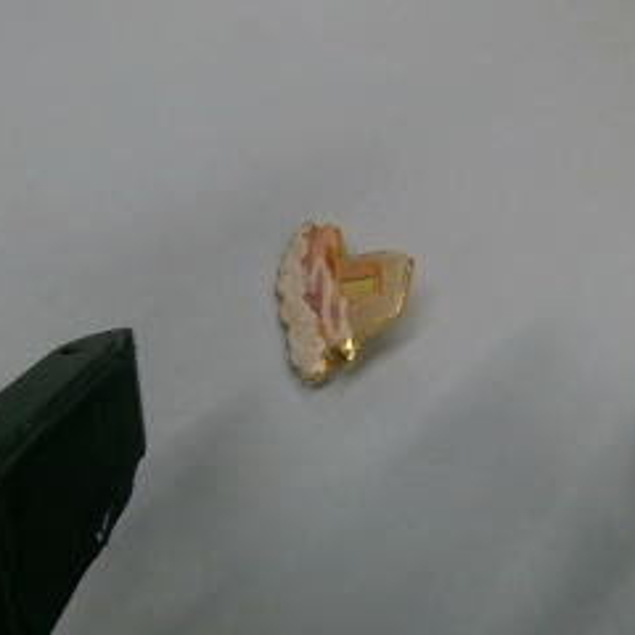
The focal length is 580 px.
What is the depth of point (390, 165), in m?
0.155
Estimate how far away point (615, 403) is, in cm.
12.2
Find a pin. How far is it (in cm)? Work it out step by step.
Location: (342, 292)
Edges: (302, 379), (354, 258)
Span in pixels = √((354 - 302)² + (379 - 258)²) = 132 px
Real span ≈ 2.9 cm
Distance from the camera = focal length × real span / span in pixels = 580 × 2.9 / 132 = 12.7 cm
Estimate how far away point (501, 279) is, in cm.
13.7
